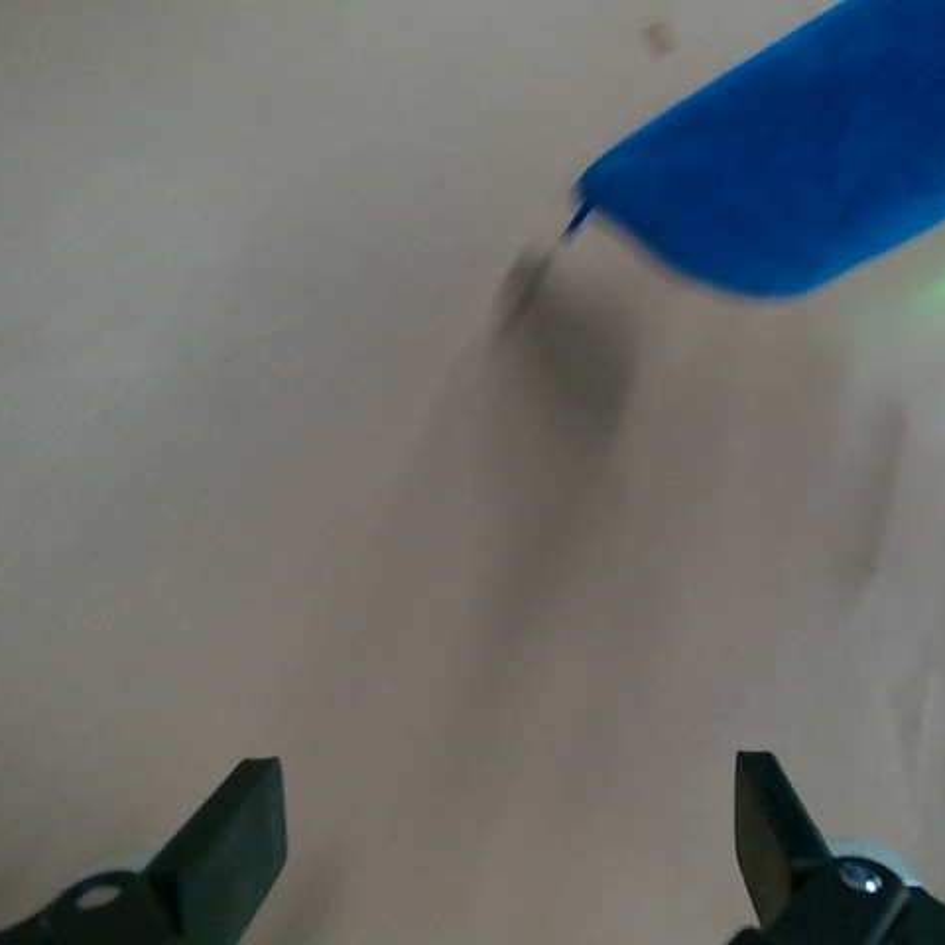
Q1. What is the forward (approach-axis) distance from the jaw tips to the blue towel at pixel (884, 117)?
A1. About 18.0cm.

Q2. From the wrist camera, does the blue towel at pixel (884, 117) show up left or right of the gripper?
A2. That's right.

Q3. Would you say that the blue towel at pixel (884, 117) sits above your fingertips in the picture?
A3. Yes.

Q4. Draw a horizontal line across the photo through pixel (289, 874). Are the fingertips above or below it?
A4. In the photo, the fingertips are above pixel (289, 874).

